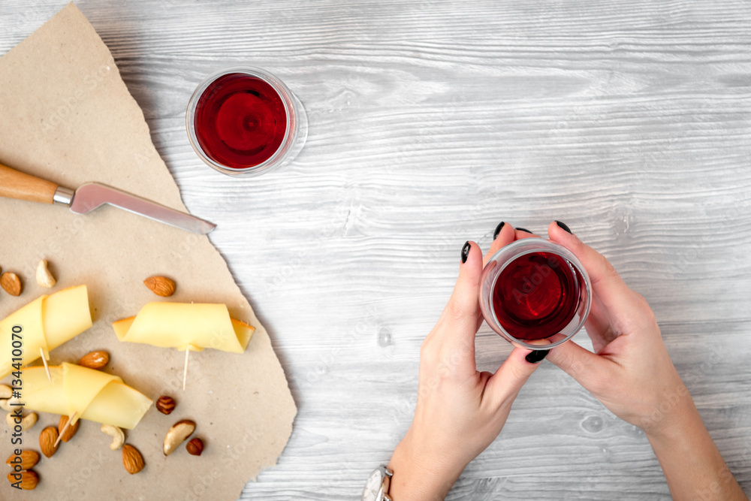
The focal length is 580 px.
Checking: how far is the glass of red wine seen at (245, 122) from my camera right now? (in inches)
Approximately 14.8 inches.
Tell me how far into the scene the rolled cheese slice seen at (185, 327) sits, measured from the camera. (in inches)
Approximately 15.5 inches.
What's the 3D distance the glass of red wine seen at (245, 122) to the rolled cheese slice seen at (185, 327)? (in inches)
Approximately 5.7 inches.
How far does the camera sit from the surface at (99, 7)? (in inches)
Approximately 16.3 inches.
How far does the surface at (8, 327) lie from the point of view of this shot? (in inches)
Approximately 15.7 inches.
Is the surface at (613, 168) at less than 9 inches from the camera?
No.
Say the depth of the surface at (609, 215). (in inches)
Approximately 16.1 inches.
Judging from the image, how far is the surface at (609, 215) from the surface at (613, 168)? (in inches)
Approximately 1.3 inches.
